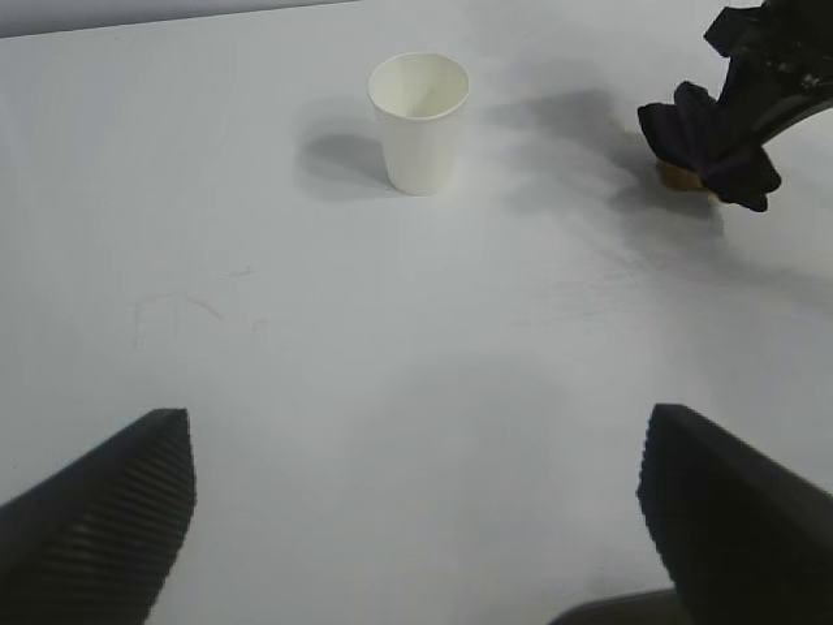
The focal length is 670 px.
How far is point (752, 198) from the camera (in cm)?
45.8
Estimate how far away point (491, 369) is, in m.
0.415
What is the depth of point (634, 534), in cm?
35.2
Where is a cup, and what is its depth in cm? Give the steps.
Position in the image: (418, 91)
Endpoints: (419, 54), (419, 194)
Apparent span = 194 - 54 = 140 px
Real span ≈ 9.9 cm
Depth = focal length * real span / apparent span = 670 * 9.9 / 140 = 47.4 cm
